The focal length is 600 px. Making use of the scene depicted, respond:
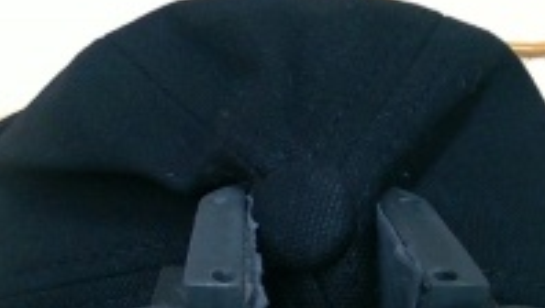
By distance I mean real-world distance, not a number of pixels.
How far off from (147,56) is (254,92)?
0.117ft

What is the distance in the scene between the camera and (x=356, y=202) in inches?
4.44

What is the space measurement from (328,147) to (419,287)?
4.8cm

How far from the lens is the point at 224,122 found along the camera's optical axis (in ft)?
0.435

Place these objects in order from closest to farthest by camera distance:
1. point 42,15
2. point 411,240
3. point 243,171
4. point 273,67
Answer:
point 411,240 < point 243,171 < point 273,67 < point 42,15

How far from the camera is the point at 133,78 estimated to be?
152 mm

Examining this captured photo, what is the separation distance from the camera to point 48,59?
260 millimetres

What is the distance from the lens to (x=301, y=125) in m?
0.129

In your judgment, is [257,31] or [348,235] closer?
[348,235]

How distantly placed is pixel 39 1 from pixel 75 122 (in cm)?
15.2

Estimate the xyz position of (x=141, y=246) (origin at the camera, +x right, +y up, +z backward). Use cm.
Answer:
(-2.7, -1.9, -12.2)

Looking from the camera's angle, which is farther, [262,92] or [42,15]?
[42,15]

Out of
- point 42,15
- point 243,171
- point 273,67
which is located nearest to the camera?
point 243,171

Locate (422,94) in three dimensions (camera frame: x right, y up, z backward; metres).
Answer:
(0.033, 0.013, -0.134)

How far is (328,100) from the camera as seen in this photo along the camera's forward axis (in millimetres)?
134

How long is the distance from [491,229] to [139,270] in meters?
0.073

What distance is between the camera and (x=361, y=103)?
132 millimetres

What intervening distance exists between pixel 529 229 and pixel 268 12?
0.083m

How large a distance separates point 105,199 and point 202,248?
5.3cm

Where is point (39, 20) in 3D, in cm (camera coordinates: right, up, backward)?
(-10.4, 6.0, -26.9)

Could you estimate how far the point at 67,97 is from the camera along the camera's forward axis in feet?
0.507

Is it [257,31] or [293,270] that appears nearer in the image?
[293,270]

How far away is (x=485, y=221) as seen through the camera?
0.418 ft
